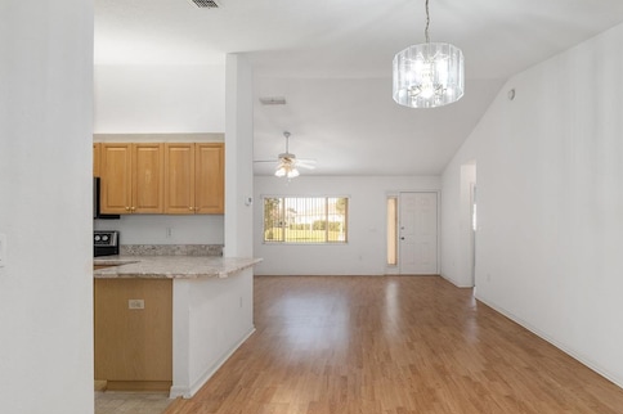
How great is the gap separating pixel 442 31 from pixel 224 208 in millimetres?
2672

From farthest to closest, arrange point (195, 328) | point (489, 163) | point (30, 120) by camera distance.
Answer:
point (489, 163)
point (195, 328)
point (30, 120)

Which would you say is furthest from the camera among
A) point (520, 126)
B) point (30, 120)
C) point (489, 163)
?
point (489, 163)

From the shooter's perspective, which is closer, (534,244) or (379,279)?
(534,244)

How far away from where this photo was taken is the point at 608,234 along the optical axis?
2.97m

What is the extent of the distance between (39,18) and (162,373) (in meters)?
2.29

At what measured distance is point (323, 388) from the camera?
9.43 ft

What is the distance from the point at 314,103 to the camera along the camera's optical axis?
6.11m

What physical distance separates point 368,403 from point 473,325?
2.46 metres

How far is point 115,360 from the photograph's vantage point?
9.92ft

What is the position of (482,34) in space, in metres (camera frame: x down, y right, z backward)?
(-1.53, 1.52, -3.56)

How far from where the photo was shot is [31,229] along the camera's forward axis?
1542 mm

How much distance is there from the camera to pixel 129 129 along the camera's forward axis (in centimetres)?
490

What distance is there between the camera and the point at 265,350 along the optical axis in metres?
3.83

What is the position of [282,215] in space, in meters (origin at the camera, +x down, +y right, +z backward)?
(0.22, -0.65, -9.75)

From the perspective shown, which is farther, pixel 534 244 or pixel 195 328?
pixel 534 244

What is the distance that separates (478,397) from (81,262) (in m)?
2.50

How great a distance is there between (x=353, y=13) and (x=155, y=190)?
2782mm

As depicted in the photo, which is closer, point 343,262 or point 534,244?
point 534,244

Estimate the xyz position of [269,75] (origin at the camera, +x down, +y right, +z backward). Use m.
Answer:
(-1.53, -0.46, -4.91)

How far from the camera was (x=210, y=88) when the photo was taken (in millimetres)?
4585

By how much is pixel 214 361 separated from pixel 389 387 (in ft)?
4.69

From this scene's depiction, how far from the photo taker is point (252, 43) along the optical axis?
3.90 meters
